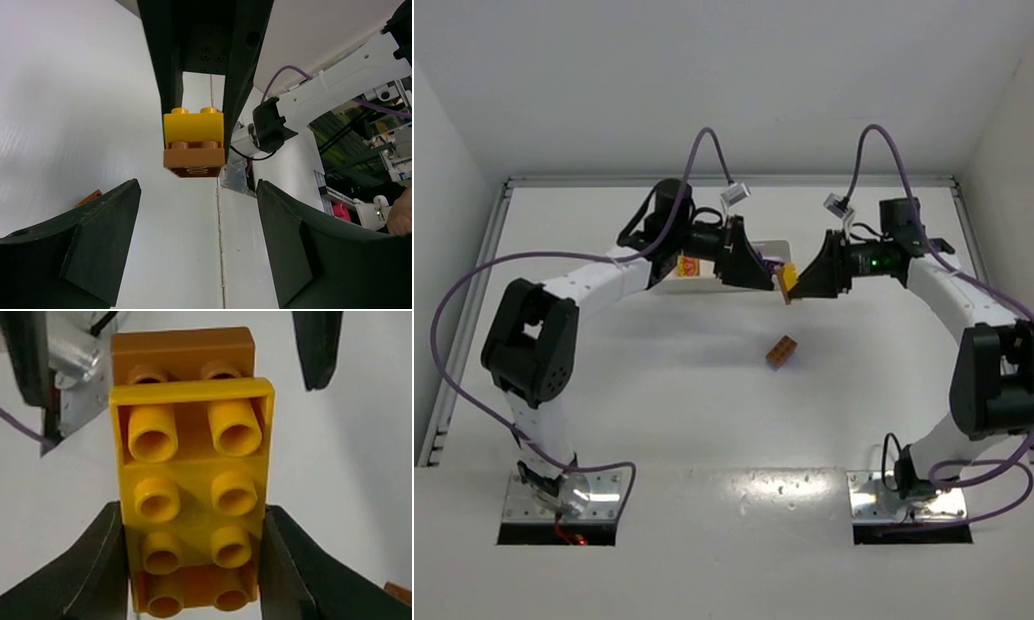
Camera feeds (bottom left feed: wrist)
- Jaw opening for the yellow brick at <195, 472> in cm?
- roughly 3.1 cm
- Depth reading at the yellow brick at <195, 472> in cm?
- roughly 11.9 cm
